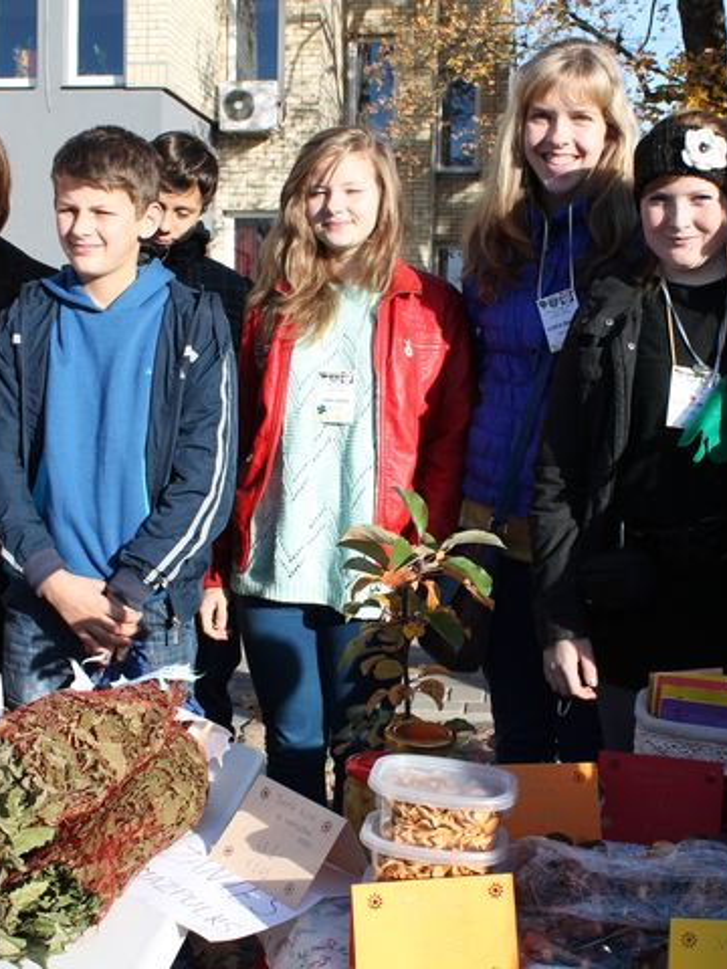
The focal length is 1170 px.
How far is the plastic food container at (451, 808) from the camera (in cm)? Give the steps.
Edges: (367, 783), (516, 801)
Real size ≈ 21.2 cm
Size in the image = √((516 − 367)² + (801 − 783)²) = 150 px
Distance from the camera = focal length × real size / size in the image = 1170 × 21.2 / 150 = 165.4 cm
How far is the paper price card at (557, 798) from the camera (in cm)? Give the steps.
Edges: (507, 819), (601, 819)
Real size ≈ 15.4 cm
Size in the image = 601 − 507 = 94 px
Distance from the camera = focal length × real size / size in the image = 1170 × 15.4 / 94 = 191.7 cm
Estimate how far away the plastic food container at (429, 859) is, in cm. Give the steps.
Edges: (360, 842), (507, 842)
Real size ≈ 20.6 cm
Size in the image = 507 − 360 = 147 px
Distance from the camera = focal length × real size / size in the image = 1170 × 20.6 / 147 = 164.0 cm
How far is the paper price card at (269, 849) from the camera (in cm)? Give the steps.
Edges: (231, 817), (322, 866)
Real size ≈ 16.4 cm
Size in the image = √((322 − 231)² + (866 − 817)²) = 103 px
Distance from the camera = focal length × real size / size in the image = 1170 × 16.4 / 103 = 186.3 cm
